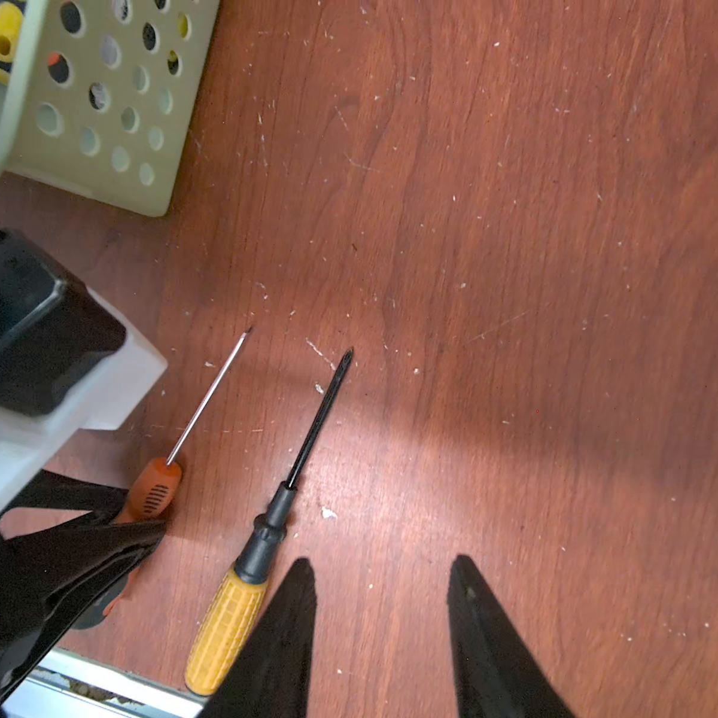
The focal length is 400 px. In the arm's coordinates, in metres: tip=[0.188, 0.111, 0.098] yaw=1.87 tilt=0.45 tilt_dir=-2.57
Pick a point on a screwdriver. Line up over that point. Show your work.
Screwdriver: pixel (231, 614)
Spot straight below the gripper: (406, 457)
Error right in the image: about -0.077 m
Error up in the image: about -0.064 m
Image right, in the arm's axes = (cos(yaw), sin(yaw)) = (cos(1.87), sin(1.87)) = (-0.295, 0.956)
Image up, in the arm's axes = (-sin(yaw), cos(yaw)) = (-0.956, -0.295)
Move = error right * image right + error up * image up = -0.077 * (-0.295, 0.956) + (-0.064) * (-0.956, -0.295) = (0.084, -0.055) m
New position = tip + move = (0.188, 0.111) + (0.084, -0.055) = (0.272, 0.056) m
Length of the move = sqrt(0.084^2 + (-0.055)^2) = 0.100 m
Lined up before the move (within 0.02 m)? 0.100 >= 0.02, so no
